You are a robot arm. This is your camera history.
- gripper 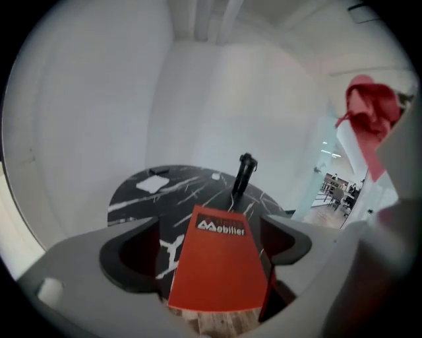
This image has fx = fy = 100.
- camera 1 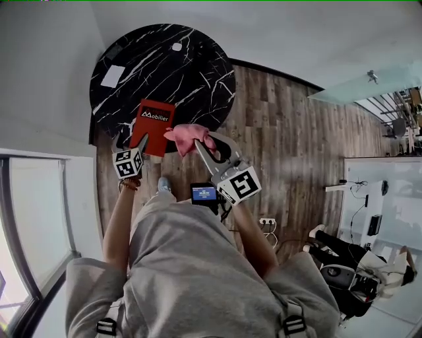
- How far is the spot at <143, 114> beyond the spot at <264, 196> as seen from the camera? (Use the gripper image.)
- About 153 millimetres.
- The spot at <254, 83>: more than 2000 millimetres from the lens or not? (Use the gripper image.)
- No.
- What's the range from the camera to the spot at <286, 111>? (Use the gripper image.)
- About 959 millimetres.
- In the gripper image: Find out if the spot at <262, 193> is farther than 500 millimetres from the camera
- Yes.
